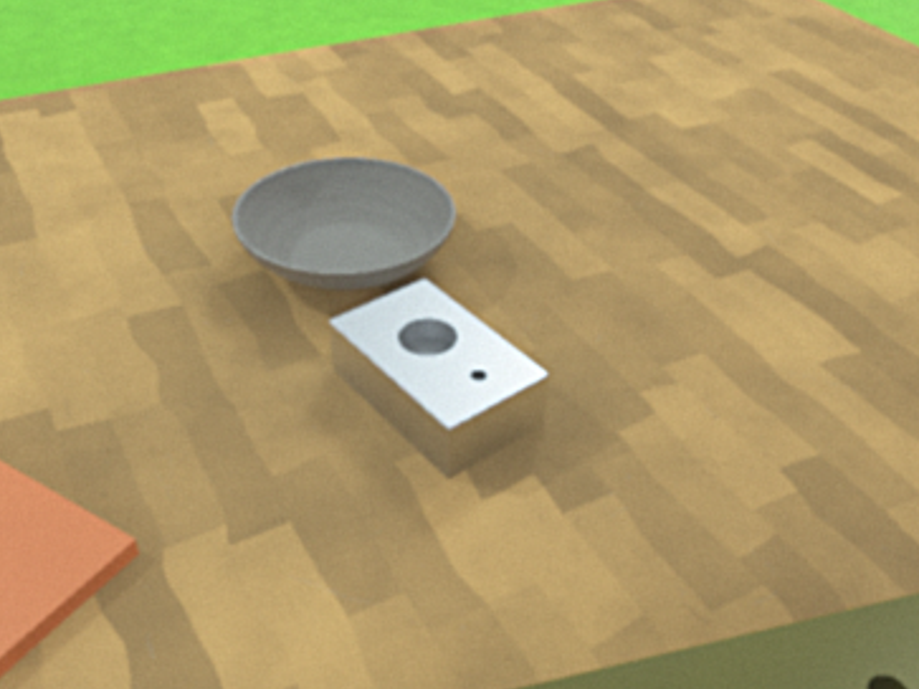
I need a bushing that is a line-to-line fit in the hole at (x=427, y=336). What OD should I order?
22 mm.

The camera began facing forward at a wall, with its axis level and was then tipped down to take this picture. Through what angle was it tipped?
39°.

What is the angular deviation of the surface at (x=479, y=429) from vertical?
1°.

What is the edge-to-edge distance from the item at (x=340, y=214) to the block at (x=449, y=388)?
12 mm.

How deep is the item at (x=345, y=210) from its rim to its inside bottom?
22 mm.

